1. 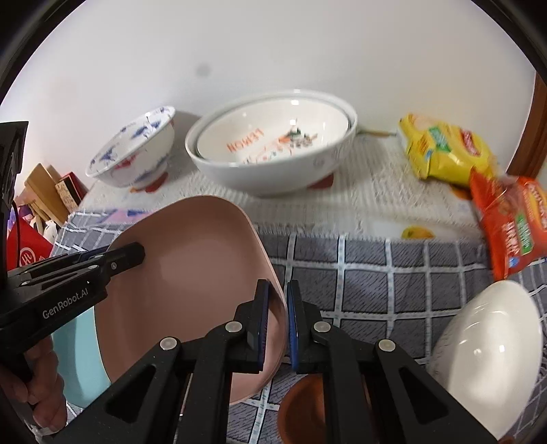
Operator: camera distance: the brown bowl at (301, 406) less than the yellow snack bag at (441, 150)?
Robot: Yep
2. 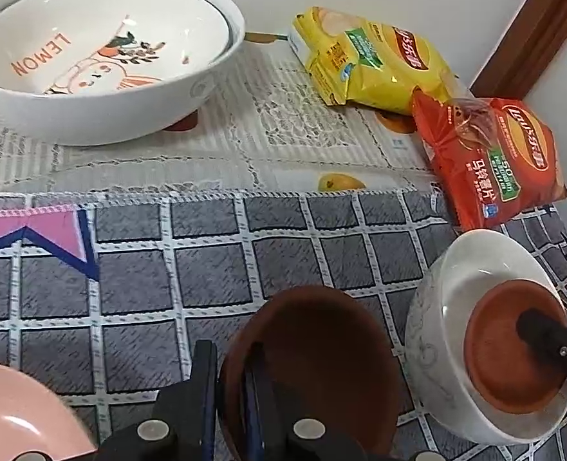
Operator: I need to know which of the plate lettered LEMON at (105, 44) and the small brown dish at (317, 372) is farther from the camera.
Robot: The plate lettered LEMON
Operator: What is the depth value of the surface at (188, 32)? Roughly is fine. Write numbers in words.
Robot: Twenty-seven centimetres
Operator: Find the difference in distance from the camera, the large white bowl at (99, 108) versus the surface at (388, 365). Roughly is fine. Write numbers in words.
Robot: Four centimetres
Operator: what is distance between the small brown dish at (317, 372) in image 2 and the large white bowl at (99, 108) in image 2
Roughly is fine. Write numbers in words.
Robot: Sixteen centimetres
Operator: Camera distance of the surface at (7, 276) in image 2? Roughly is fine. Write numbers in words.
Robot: Seventeen centimetres
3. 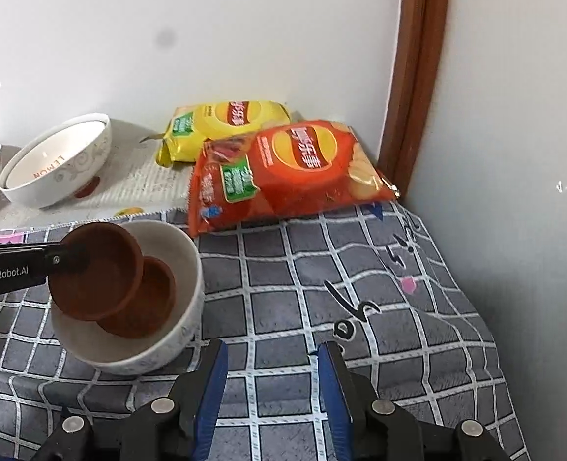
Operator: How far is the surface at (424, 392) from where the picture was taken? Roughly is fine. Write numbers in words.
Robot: Eighteen centimetres
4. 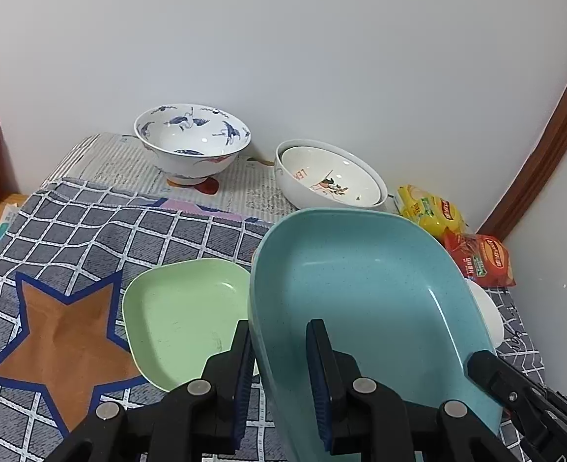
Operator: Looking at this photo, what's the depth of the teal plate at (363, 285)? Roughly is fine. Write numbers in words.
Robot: Sixteen centimetres
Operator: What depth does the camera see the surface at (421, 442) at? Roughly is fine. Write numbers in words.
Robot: Six centimetres
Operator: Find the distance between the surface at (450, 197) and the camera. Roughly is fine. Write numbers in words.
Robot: Sixty-six centimetres
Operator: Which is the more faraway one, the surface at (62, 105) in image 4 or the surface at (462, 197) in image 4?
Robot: The surface at (462, 197) in image 4
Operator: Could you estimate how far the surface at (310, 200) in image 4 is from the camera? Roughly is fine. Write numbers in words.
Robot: Forty-two centimetres
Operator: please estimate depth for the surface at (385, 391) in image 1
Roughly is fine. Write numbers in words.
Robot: Five centimetres
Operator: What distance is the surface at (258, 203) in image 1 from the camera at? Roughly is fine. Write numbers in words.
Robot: Twenty-two centimetres
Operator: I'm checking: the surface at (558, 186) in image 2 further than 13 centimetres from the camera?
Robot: Yep
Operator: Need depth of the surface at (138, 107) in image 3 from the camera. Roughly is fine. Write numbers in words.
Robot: Forty-three centimetres
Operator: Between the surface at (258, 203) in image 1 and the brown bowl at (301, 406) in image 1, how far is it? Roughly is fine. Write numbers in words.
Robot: Nineteen centimetres
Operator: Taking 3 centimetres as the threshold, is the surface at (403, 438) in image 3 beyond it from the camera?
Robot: Yep
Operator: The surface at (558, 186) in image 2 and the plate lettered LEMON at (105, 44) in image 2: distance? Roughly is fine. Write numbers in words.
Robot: Forty-three centimetres
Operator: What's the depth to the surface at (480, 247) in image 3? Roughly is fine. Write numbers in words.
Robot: Thirty-three centimetres
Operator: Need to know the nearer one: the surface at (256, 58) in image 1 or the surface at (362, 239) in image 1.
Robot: The surface at (362, 239) in image 1
